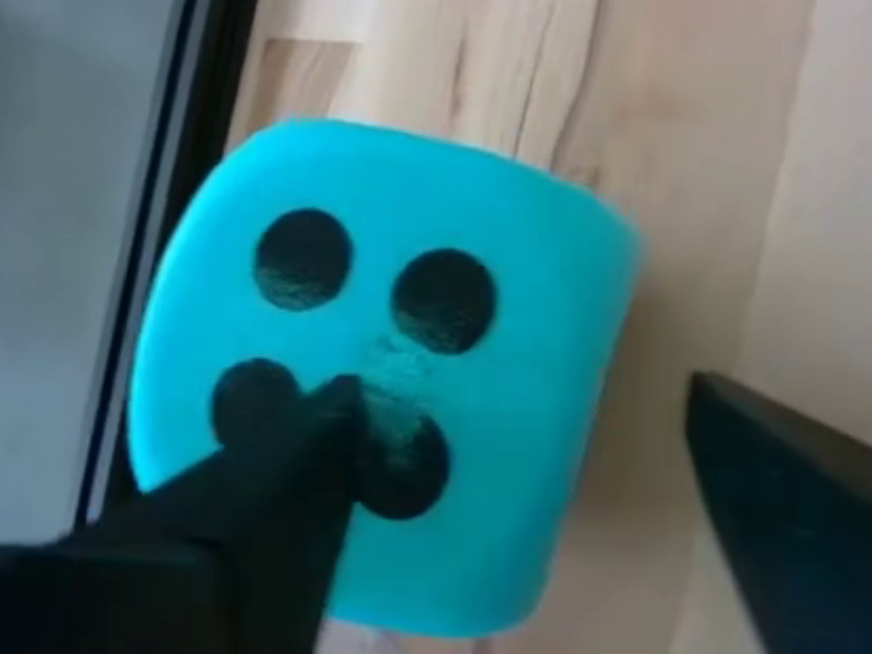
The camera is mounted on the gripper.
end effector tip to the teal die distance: 3.3 cm.
